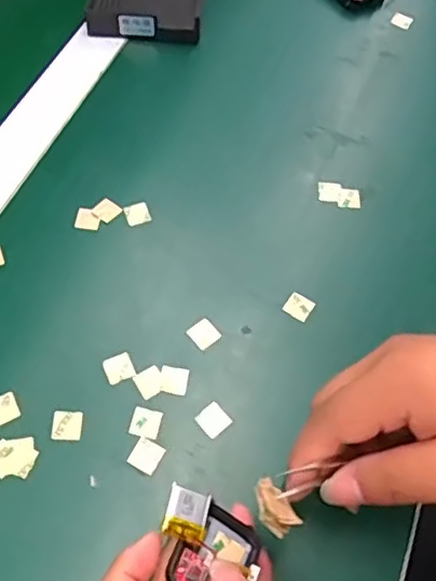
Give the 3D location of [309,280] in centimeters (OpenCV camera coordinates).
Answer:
(5.8, -0.7, 39.6)

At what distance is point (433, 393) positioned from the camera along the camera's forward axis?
269 millimetres

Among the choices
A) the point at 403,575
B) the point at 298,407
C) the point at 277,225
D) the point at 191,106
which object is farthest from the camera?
the point at 191,106

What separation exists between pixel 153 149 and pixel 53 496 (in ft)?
0.795

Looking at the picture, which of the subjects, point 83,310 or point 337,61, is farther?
point 337,61

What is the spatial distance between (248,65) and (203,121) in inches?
2.66

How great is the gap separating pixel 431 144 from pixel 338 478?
27.0 centimetres

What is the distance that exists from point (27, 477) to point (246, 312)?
0.155m

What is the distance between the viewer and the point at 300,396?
0.359 meters

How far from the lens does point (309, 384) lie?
36.3 centimetres

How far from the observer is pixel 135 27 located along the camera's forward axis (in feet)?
1.554

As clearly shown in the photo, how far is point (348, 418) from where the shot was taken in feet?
0.932

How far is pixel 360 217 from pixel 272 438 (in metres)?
0.166

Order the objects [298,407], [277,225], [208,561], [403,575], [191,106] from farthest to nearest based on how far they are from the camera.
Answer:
[191,106] → [277,225] → [298,407] → [403,575] → [208,561]

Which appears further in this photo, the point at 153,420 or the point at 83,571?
the point at 153,420

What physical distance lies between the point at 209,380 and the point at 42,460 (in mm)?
101

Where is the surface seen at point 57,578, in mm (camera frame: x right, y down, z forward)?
(-78, 140, 307)

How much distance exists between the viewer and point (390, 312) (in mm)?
389

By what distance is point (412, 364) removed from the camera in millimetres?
280

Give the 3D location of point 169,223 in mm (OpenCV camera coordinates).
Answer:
(-32, -45, 410)

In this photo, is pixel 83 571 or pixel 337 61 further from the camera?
pixel 337 61

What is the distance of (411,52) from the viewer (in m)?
0.496

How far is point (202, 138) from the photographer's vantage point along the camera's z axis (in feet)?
1.468
